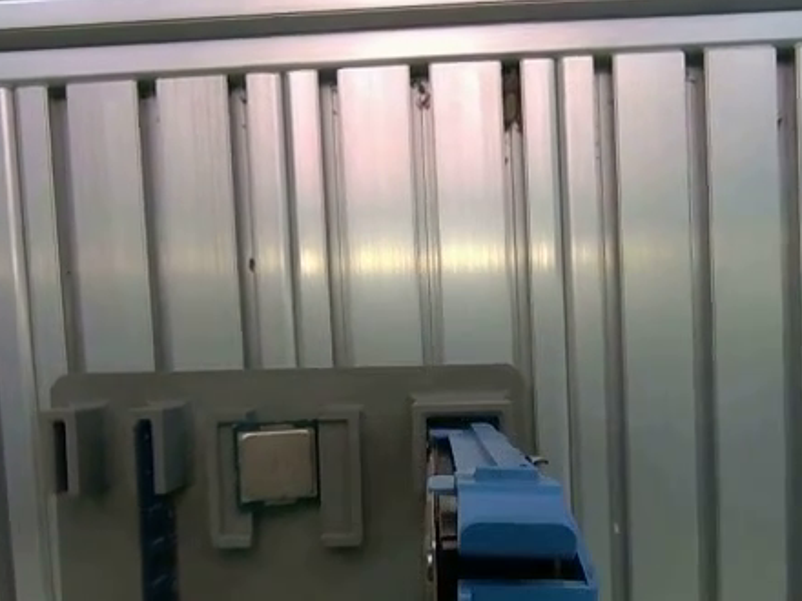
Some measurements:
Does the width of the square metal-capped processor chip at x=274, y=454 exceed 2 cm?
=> Yes.
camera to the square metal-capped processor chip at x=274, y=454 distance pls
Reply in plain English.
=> The distance between the lens and the square metal-capped processor chip at x=274, y=454 is 12.1 in.
